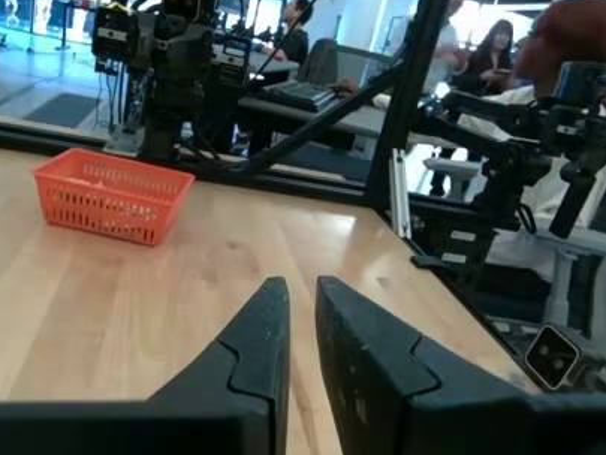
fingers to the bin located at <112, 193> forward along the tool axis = 35.9cm.
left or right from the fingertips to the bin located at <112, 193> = Left.
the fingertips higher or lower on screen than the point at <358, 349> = Higher.
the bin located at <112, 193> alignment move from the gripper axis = Left by 15.1cm; down by 9.6cm.
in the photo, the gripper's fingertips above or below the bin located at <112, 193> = Below.
